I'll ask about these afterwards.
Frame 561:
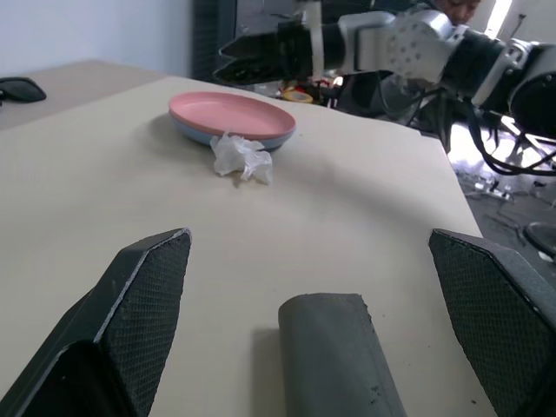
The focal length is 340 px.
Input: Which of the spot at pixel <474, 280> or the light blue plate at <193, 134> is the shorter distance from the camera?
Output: the spot at pixel <474, 280>
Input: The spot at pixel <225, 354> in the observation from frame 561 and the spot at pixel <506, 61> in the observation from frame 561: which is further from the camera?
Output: the spot at pixel <506, 61> in the observation from frame 561
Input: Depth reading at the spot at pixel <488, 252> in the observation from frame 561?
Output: 3.0 inches
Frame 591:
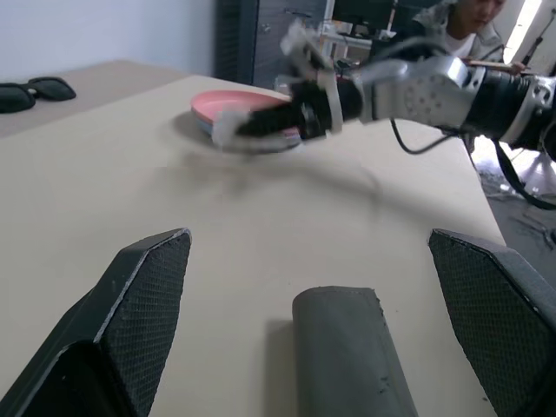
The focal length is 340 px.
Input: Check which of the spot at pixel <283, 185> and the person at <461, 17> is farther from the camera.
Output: the person at <461, 17>
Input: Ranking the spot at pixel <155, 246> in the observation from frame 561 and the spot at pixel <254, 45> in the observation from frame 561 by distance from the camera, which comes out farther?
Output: the spot at pixel <254, 45> in the observation from frame 561
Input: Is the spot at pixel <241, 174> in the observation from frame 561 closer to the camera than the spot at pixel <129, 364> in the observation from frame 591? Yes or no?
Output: no
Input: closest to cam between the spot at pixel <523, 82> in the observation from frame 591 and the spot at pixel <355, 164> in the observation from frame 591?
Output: the spot at pixel <523, 82> in the observation from frame 591
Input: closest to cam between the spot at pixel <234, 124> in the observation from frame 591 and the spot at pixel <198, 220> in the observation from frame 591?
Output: the spot at pixel <198, 220> in the observation from frame 591
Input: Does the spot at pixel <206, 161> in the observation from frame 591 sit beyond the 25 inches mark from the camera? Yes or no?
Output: no
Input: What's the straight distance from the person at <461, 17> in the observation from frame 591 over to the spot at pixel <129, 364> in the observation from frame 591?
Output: 53.2 inches
